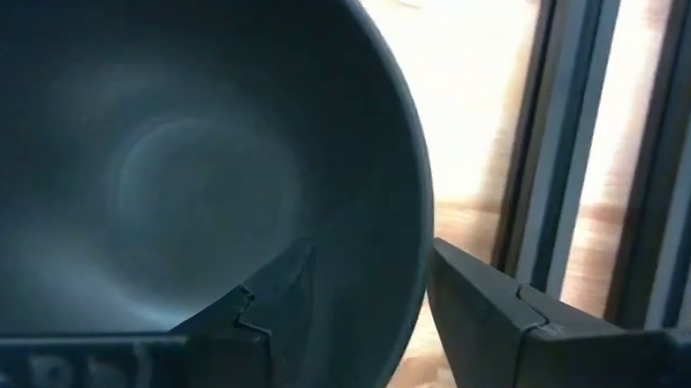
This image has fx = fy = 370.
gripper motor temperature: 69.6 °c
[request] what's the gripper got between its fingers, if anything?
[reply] it looks to have the rim of a dark grey bowl between its fingers.
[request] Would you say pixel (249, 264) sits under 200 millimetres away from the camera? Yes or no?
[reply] yes
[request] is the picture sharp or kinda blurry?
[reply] a bit soft and blurry
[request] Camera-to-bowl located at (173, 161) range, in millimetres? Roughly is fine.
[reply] 152 millimetres
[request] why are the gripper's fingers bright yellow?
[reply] they aren't yellow, the gripper's fingers are black or dark grey.
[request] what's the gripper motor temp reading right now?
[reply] the gripper motor is reading 69.6 °c.
